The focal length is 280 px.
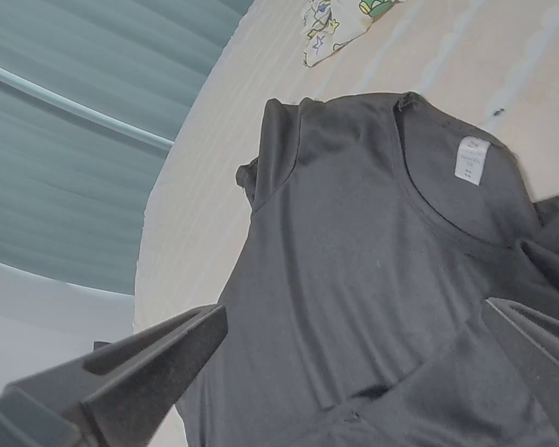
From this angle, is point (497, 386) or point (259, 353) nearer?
point (497, 386)

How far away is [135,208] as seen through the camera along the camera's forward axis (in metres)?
1.95

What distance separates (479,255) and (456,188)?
0.165ft

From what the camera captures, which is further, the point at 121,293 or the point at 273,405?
the point at 121,293

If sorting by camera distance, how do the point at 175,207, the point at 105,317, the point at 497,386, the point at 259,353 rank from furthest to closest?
the point at 105,317 → the point at 175,207 → the point at 259,353 → the point at 497,386

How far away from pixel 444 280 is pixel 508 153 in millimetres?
92

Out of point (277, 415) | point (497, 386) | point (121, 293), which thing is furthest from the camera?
point (121, 293)

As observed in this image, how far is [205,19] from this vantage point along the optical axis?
4.021ft

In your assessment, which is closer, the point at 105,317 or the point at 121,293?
the point at 105,317

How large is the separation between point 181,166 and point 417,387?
0.97 metres

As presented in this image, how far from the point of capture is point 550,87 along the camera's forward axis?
11.1 cm

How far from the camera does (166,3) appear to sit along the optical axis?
3.692 feet

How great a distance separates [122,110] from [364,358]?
1.73 metres

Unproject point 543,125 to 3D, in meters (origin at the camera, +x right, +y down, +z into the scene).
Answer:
(0.161, -0.055, 0.117)

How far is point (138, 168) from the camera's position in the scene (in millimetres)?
1735

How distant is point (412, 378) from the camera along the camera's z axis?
0.16 m

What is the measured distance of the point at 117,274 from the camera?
92.59 inches

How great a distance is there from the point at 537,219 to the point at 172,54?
1.66m

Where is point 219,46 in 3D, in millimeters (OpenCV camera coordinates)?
(-368, -927, 1345)

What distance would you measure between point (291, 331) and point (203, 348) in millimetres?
203

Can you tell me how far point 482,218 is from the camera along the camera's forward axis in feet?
0.46

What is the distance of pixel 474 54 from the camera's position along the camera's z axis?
16.0 centimetres

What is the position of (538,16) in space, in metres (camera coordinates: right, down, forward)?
(0.187, -0.149, 0.112)
